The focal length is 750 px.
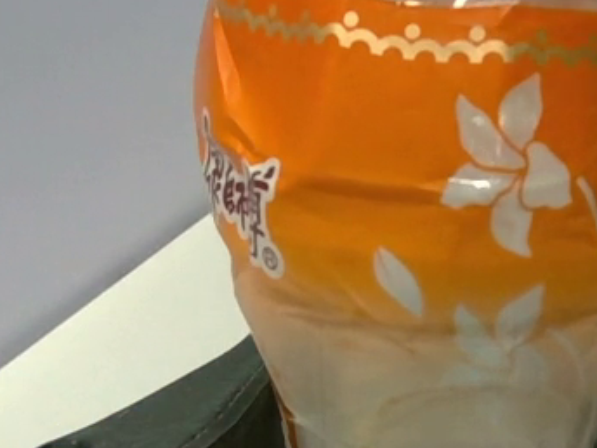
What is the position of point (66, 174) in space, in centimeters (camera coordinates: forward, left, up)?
(77.1, 21.2, 4.7)

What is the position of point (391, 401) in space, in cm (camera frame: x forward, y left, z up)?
(7.4, -0.9, -1.7)

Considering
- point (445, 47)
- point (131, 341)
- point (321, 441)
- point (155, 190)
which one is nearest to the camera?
point (445, 47)

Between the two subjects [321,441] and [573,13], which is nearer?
[573,13]

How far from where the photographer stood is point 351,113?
64 millimetres

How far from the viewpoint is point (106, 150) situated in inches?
31.06

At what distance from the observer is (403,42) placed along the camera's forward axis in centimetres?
6.2

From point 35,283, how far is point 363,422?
2.491 feet

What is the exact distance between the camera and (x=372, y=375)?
7.2 cm

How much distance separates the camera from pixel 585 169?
6.3cm

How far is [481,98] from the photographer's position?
0.061 meters

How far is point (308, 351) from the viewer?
7.5 centimetres

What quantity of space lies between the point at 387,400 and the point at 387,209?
0.068 feet

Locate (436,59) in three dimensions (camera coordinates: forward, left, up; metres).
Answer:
(0.061, -0.011, 0.013)

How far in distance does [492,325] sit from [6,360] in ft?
2.620

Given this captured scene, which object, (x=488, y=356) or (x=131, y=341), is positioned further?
(x=131, y=341)

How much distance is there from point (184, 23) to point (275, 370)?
750 mm

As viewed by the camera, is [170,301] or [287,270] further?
[170,301]

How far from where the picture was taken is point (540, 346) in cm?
6.8

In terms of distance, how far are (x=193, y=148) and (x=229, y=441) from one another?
0.785m

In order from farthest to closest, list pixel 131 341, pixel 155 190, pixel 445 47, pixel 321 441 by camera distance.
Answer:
pixel 155 190, pixel 131 341, pixel 321 441, pixel 445 47

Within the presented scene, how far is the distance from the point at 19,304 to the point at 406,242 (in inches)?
30.58

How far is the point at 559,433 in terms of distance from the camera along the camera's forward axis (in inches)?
3.06
